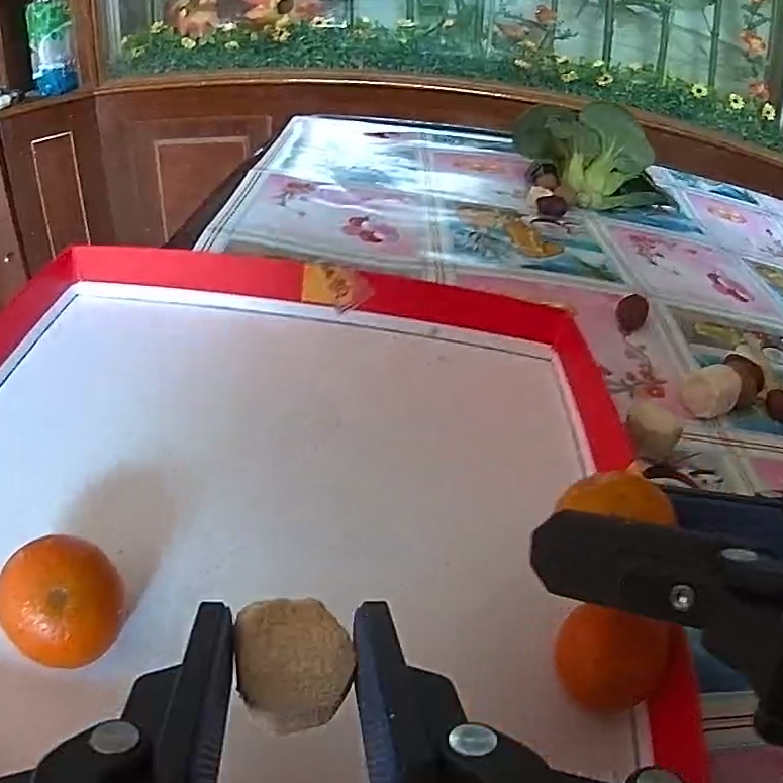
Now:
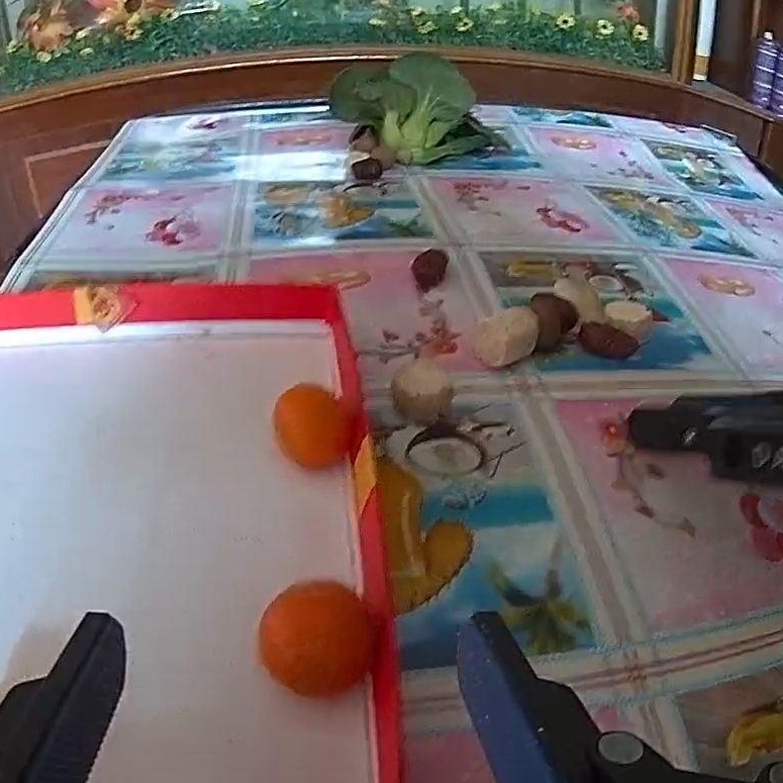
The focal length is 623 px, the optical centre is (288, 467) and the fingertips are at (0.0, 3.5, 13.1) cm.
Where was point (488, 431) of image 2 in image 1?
[703, 477]
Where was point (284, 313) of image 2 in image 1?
[514, 330]
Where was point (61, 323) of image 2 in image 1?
[278, 295]
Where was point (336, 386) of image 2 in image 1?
[573, 409]
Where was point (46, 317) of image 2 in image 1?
[263, 286]
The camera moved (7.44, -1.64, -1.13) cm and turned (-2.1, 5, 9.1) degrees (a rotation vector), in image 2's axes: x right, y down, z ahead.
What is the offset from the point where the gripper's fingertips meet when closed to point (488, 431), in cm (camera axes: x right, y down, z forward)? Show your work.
Same point in image 1: (703, 477)
Lens distortion: too large to triangulate
Estimated depth ~ 25.8 cm
Right of the camera ~ 8.6 cm
Down from the camera ~ -1.6 cm
Offset = (right, down, depth) - fingertips = (8.6, -1.6, 25.8) - (0.0, 3.5, 13.1) = (8.6, -5.1, 12.7) cm
Between the fingers? no
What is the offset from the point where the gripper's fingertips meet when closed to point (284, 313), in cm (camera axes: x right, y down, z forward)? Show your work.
Same point in image 1: (514, 330)
Lens distortion: too large to triangulate
Estimated depth ~ 30.2 cm
Right of the camera = (x - centre x) * depth / focal length = (284 - 288) * 30.2 / 623 = -0.2 cm
Down from the camera = (y - centre y) * depth / focal length = (313 - 467) * 30.2 / 623 = -7.5 cm
Offset = (right, down, depth) - fingertips = (-0.2, -7.5, 30.2) - (0.0, 3.5, 13.1) = (-0.2, -11.0, 17.1) cm
Between the fingers? no
